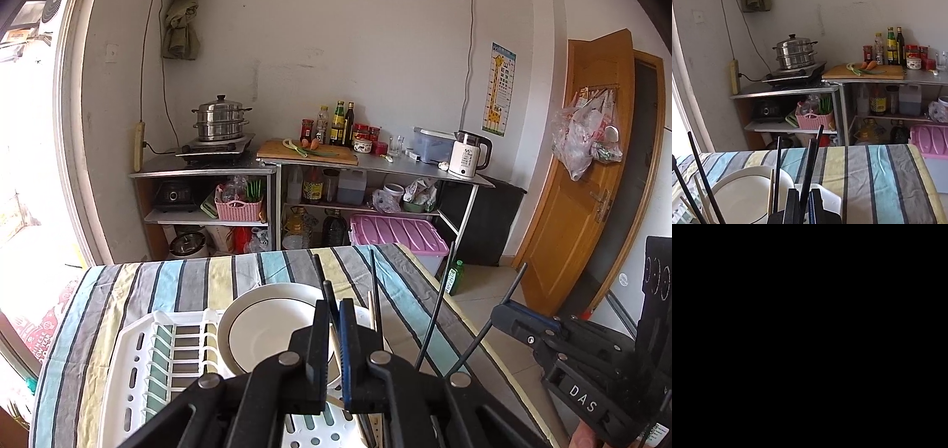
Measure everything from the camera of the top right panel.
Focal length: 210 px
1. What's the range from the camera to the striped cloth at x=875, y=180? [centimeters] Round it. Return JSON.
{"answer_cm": 38}
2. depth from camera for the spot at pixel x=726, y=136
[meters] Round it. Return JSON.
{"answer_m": 1.31}
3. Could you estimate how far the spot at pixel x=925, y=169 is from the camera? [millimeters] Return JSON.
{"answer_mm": 379}
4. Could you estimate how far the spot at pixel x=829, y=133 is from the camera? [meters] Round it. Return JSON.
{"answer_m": 1.21}
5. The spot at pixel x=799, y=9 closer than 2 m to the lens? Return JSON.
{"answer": true}
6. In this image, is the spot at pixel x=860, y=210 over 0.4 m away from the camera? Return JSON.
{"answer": false}
